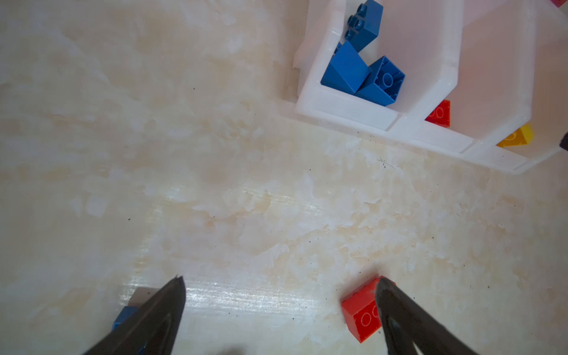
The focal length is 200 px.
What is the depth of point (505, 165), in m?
0.275
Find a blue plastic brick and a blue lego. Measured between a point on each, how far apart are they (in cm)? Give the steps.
Blue plastic brick: at (364, 22), depth ≈ 20.5 cm
Blue lego: at (379, 89), depth ≈ 19.4 cm
Offset across the image ≈ 6.9 cm
Depth offset = 20.5 - 19.4 = 1.1 cm
Distance = sqrt(offset across the image^2 + depth offset^2) = sqrt(6.9^2 + 1.1^2) = 7.0 cm
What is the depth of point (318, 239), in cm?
22.0
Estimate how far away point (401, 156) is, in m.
0.261
